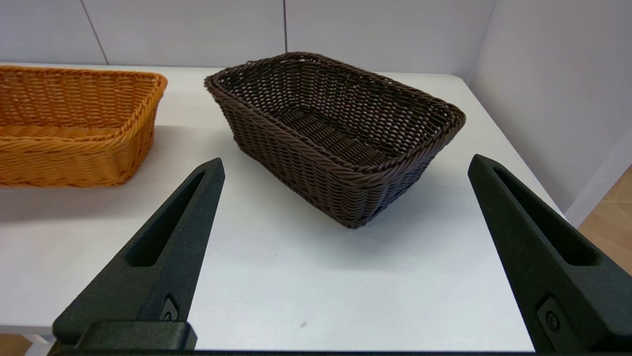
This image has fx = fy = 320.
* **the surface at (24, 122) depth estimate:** 48 centimetres
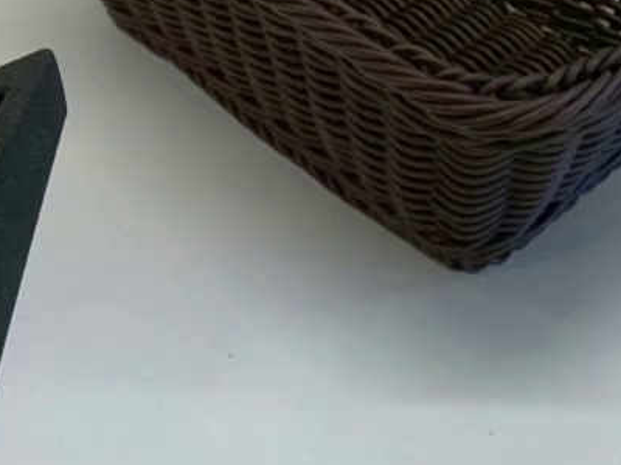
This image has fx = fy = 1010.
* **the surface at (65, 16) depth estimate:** 46 centimetres
